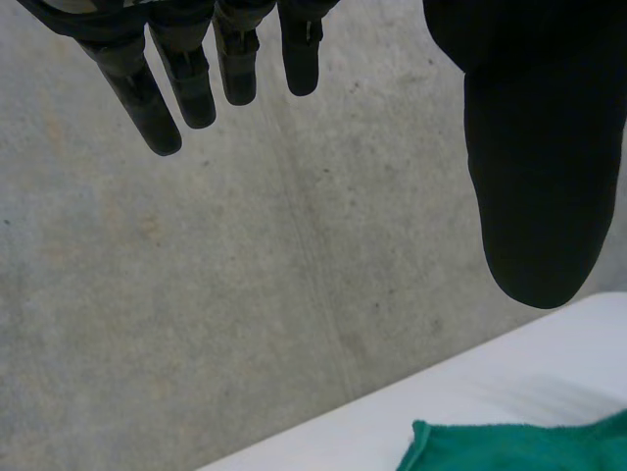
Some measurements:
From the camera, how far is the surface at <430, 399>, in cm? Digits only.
64.2
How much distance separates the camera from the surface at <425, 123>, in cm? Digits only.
78.8
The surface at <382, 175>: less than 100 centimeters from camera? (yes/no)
yes
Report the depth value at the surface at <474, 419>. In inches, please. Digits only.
22.0
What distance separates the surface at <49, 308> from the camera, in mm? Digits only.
589
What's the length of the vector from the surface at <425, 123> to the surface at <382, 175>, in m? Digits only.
0.151
